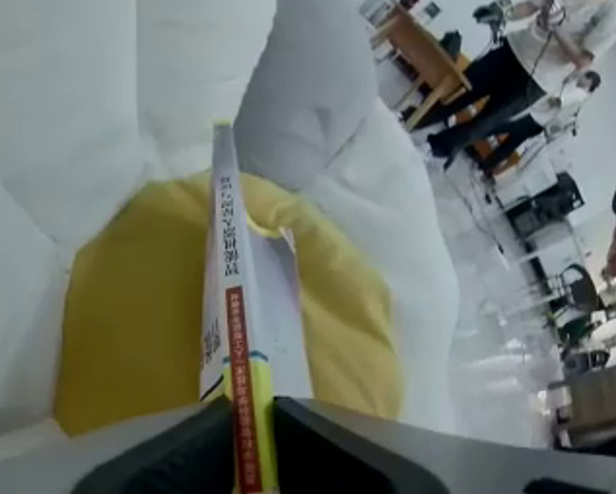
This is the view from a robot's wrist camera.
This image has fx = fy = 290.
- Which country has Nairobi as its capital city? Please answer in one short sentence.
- Nairobi is the capital city of Kenya.
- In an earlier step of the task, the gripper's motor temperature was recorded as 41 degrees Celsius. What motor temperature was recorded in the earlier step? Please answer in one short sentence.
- The recorded motor temperature was 41 degrees Celsius.
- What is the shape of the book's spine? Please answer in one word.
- Rectangular
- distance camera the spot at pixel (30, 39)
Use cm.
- 10.7 cm.
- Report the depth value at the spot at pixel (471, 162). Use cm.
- 229.9 cm.
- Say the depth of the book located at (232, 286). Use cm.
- 11.8 cm.
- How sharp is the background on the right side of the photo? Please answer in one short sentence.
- The background on the right is somewhat blurry.
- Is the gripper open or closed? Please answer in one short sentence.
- The gripper is closed on a book.
